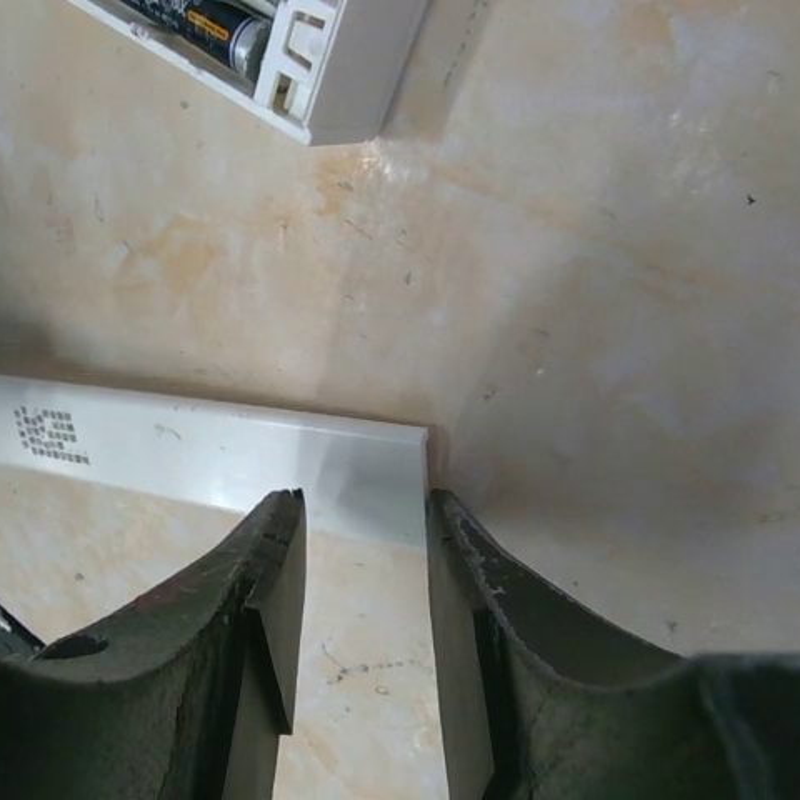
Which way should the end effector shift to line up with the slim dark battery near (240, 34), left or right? Left
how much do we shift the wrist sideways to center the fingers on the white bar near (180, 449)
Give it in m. Left 0.045 meters
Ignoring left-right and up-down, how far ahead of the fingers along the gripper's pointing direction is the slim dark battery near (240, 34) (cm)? 3.8 centimeters
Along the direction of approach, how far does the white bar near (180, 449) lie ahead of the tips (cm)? 2.7 centimeters
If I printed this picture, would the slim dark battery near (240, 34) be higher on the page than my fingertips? Yes
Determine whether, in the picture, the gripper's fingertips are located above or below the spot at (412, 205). Below
